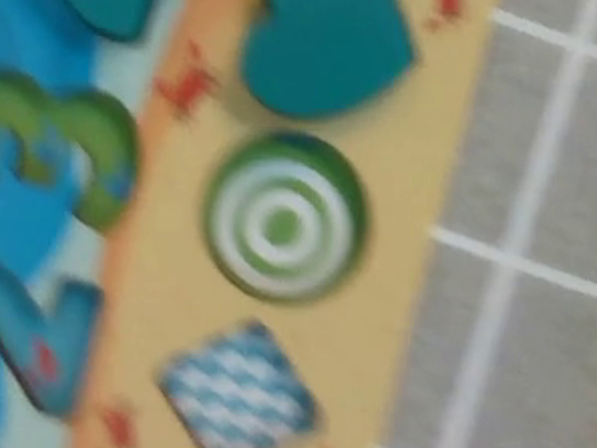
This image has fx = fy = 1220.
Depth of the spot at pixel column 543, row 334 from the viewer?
10.1in.
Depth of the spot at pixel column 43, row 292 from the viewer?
10.2in.
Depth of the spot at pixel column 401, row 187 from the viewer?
10.0in.
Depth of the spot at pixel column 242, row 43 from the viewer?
10.0in.
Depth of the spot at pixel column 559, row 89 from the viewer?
10.0in.
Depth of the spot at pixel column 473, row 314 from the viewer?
10.1in.
